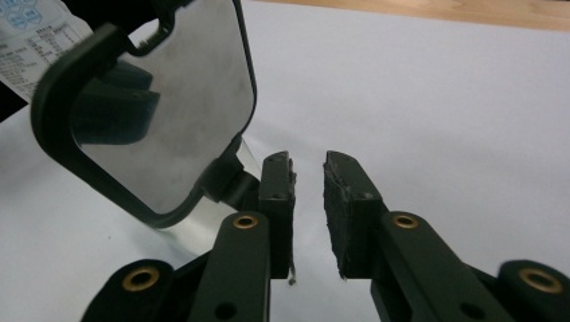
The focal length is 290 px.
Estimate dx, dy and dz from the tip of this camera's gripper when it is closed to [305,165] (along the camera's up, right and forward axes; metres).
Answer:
(0.003, 0.008, 0.118)

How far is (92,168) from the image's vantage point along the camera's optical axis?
7.6cm

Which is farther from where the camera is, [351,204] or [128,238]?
[128,238]

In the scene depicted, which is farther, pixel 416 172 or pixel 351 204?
pixel 416 172

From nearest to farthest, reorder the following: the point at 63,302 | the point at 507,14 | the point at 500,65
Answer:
the point at 63,302 → the point at 500,65 → the point at 507,14

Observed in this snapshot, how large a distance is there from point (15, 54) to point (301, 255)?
0.948 feet

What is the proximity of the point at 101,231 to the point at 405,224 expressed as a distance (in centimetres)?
25.7

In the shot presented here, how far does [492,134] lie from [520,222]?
2.62 inches

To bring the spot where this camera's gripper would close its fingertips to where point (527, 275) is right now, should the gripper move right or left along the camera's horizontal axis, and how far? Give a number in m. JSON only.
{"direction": "right", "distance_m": 0.039}

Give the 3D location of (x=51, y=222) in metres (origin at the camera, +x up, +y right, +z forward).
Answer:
(-0.057, -0.215, 0.267)

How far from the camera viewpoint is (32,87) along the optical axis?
0.883 ft

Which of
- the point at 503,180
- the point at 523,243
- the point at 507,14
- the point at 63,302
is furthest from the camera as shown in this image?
the point at 507,14

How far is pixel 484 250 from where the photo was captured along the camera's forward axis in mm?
160

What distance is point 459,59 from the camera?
0.26m

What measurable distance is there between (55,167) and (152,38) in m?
0.33

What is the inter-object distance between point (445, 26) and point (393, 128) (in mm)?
147

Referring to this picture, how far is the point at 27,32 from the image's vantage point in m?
0.24

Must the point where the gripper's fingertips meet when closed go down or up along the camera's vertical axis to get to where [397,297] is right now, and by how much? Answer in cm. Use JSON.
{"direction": "down", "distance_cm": 2.6}

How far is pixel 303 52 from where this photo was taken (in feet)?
1.08

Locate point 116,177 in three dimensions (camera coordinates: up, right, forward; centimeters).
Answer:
(-0.5, -4.8, 8.3)

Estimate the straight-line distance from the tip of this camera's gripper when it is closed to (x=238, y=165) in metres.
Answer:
0.04

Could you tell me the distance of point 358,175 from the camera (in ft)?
0.29

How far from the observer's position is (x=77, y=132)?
0.07 metres

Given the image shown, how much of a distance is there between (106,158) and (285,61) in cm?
27.7

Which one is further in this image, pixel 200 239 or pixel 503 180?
pixel 200 239

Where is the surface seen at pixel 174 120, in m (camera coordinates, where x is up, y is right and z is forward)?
(0.013, -0.036, 0.095)

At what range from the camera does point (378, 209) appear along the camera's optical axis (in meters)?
0.07
